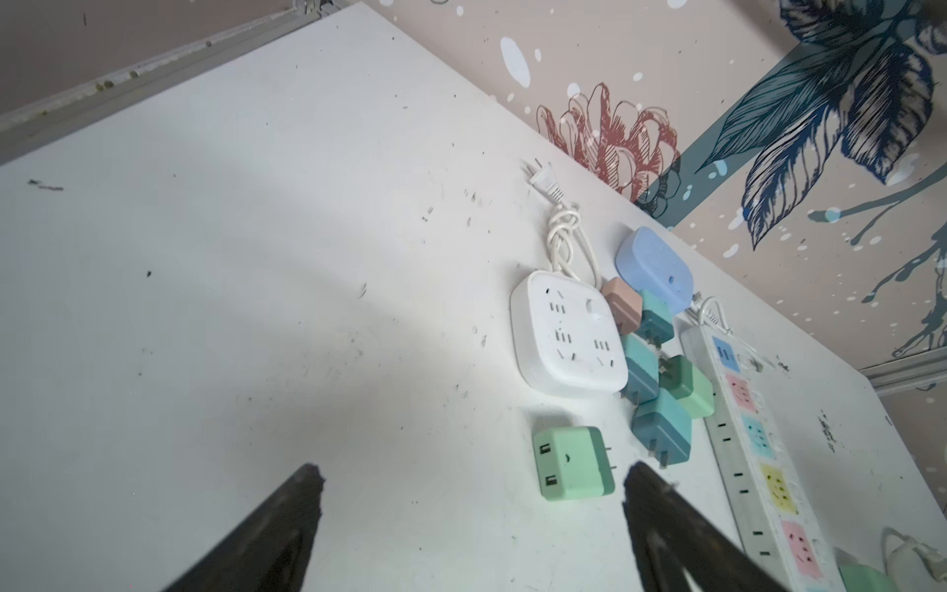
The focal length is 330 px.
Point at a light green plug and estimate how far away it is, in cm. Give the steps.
Location: (573, 467)
Edge pixels: (537, 469), (606, 456)
Size in the image = √((606 - 537)² + (469 - 456)²) = 70 px
Real size ≈ 4.9 cm
Depth = focal length × real size / size in the image = 330 × 4.9 / 70 = 23.1 cm
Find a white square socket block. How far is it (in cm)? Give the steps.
Location: (567, 342)
Edge pixels: (557, 274), (577, 397)
Size in the image = √((577 - 557)² + (397 - 274)²) = 125 px
Real size ≈ 9.9 cm
Depth = focal length × real size / size in the image = 330 × 9.9 / 125 = 26.1 cm
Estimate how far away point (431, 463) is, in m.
0.20
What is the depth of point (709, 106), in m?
0.46
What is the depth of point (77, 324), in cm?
15.7
